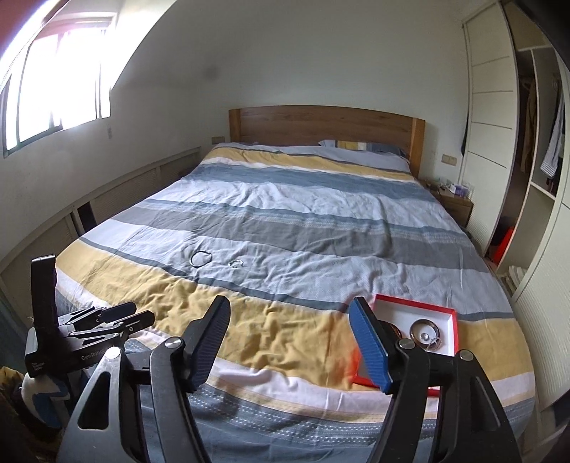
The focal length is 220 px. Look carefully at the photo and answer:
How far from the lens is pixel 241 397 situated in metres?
0.295

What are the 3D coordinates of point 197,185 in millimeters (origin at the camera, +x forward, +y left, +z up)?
(1212, 557, 346)

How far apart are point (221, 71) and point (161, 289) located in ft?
7.370

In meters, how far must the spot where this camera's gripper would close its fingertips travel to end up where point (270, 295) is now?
0.388

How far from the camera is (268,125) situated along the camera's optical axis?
6.124 feet

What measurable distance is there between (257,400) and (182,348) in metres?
0.303

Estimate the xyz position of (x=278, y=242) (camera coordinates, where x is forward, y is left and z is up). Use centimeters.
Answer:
(68.8, 3.4, 0.1)

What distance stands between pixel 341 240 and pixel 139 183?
1741 millimetres

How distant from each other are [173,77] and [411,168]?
2.431 m

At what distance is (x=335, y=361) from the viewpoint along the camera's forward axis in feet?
1.173

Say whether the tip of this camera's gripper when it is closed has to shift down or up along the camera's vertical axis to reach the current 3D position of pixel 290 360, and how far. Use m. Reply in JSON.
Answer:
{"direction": "down", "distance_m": 0.178}

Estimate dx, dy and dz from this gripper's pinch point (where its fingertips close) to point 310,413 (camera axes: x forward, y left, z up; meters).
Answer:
(0.141, -0.032, -0.233)

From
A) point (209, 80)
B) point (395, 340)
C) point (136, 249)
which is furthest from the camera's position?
point (209, 80)

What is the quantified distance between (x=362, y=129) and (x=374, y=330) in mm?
1975

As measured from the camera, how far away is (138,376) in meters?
0.062

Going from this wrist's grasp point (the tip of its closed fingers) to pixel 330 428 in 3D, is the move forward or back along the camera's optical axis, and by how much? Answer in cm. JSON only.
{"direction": "forward", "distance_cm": 11.8}

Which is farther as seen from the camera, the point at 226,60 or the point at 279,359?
the point at 226,60

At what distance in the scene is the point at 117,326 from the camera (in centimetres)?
15.7

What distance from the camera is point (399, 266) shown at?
56.9 centimetres

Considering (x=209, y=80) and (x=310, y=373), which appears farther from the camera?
(x=209, y=80)

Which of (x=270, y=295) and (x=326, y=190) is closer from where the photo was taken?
(x=270, y=295)

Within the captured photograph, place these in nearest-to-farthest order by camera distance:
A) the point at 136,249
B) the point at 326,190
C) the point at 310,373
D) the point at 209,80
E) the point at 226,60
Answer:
the point at 310,373 → the point at 136,249 → the point at 326,190 → the point at 226,60 → the point at 209,80

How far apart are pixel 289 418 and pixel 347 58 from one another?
7.487 feet

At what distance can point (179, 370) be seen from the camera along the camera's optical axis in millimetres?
69

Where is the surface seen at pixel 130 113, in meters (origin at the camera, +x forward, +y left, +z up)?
(1.186, 1.281, 1.042)

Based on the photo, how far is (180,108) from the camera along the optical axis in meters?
1.724

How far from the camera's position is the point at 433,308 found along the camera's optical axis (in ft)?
1.329
